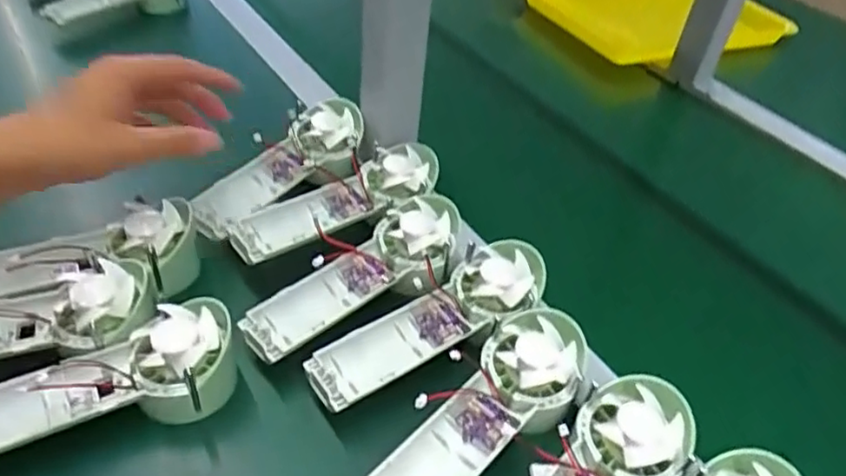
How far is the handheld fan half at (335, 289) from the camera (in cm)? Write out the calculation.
Opposite edges: (244, 339), (457, 212)
Real span ≈ 17.5 cm
Span in the image = √((457 - 244)² + (339 - 212)²) = 248 px
Focal length ≈ 640 px
Depth = focal length · real span / span in the image = 640 · 17.5 / 248 = 45.2 cm
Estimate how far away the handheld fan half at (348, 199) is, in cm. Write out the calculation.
Opposite edges: (231, 245), (437, 157)
Real span ≈ 17.9 cm
Span in the image = √((437 - 231)² + (245 - 157)²) = 224 px
Depth = focal length · real span / span in the image = 640 · 17.9 / 224 = 51.1 cm
